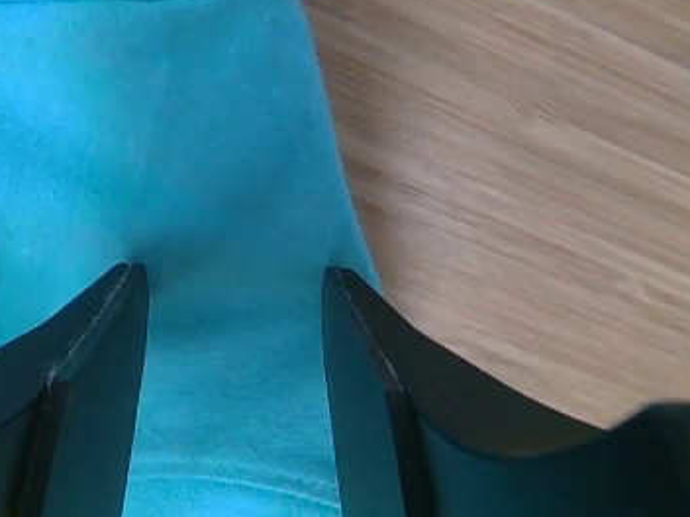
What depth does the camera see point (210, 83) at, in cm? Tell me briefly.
Approximately 13.4 centimeters.
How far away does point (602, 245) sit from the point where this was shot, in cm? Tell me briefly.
Roughly 15.8 centimeters.
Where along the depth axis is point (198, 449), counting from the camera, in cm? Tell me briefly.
I'd estimate 16.0 centimeters.
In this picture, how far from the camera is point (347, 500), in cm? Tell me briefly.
Roughly 12.1 centimeters.
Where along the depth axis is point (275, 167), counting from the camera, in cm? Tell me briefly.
It's about 14.2 centimeters away.
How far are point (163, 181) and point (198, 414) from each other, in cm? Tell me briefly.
Around 5.0 centimeters.
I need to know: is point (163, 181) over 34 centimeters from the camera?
No
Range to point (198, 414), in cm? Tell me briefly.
Looks like 15.8 centimeters.
